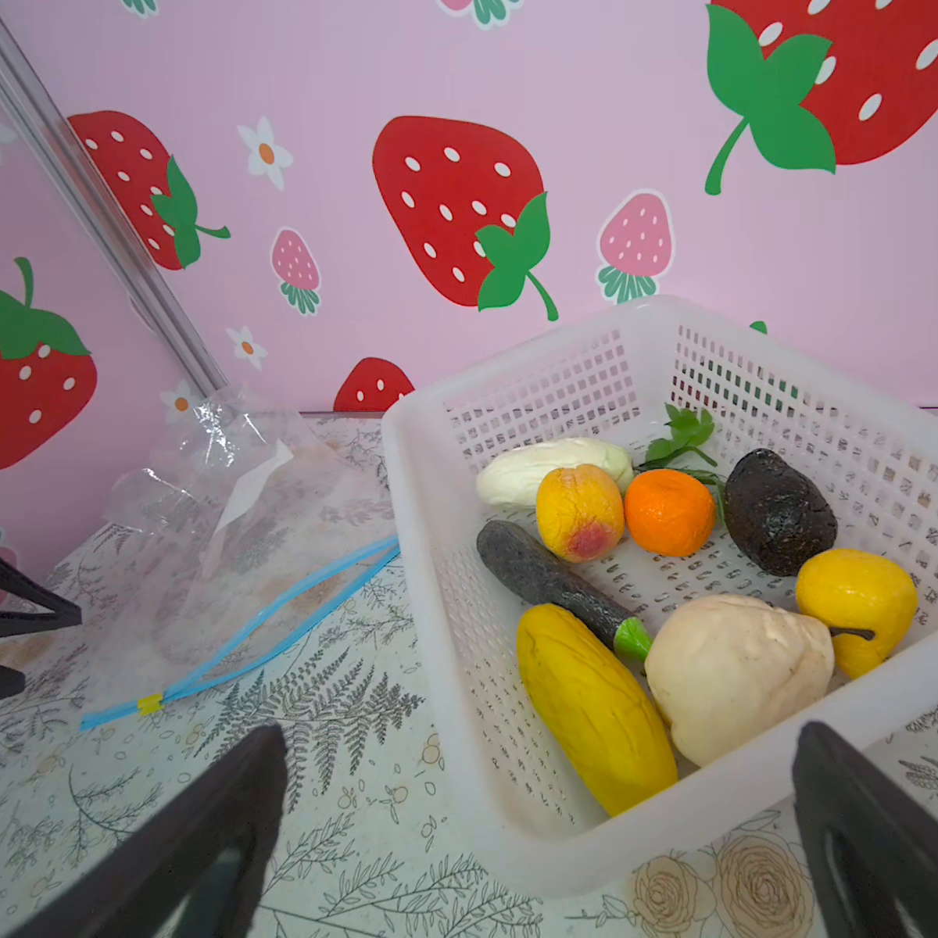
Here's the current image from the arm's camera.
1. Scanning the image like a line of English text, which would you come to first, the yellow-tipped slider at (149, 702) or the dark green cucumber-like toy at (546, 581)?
the yellow-tipped slider
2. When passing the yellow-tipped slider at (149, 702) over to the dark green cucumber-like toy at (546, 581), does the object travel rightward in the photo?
yes
